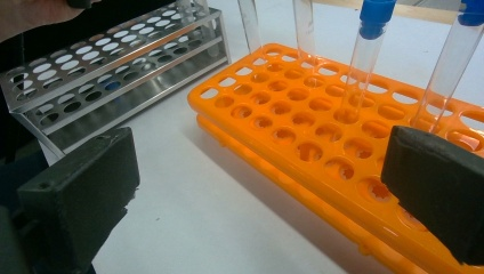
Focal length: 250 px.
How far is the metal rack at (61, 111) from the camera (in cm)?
27.0
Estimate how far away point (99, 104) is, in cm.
26.5
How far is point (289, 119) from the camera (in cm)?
19.0
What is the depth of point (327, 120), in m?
0.182
